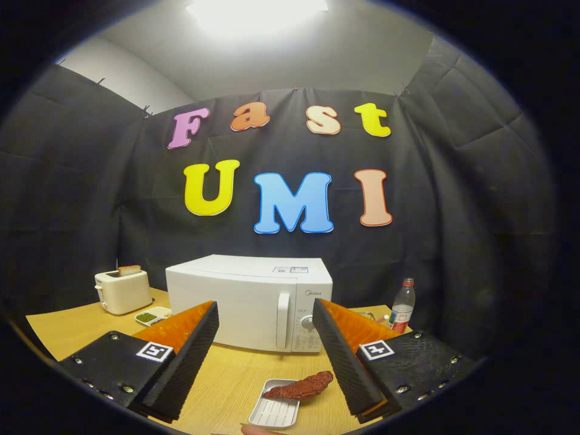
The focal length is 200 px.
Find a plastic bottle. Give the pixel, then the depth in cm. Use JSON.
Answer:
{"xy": [402, 306], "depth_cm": 38.9}

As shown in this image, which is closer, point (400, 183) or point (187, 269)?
point (187, 269)

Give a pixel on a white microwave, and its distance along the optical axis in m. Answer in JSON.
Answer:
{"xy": [244, 302], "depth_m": 0.376}

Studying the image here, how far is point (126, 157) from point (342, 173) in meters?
1.288

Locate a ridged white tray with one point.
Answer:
[274,414]

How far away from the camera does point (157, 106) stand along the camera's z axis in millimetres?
1516

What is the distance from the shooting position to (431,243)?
758mm

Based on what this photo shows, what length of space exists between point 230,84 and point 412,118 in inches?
89.84

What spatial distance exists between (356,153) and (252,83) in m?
2.114

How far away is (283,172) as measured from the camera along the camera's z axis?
87.7cm

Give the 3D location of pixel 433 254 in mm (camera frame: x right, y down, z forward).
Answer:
(691, 185, 748)

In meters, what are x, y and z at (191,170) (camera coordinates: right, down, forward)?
(-0.510, -0.289, 0.921)

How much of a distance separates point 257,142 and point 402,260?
0.934m

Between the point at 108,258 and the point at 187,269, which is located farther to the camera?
the point at 108,258

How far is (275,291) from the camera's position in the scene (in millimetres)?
370

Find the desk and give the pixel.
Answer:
(63,329)

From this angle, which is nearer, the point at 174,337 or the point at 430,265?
the point at 174,337

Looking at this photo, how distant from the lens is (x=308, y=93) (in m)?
0.963

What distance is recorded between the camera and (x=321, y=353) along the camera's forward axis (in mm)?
358

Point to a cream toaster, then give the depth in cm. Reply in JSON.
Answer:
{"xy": [122, 291], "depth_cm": 45.1}

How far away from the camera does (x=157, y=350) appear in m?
0.052

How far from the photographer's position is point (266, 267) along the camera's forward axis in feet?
1.656
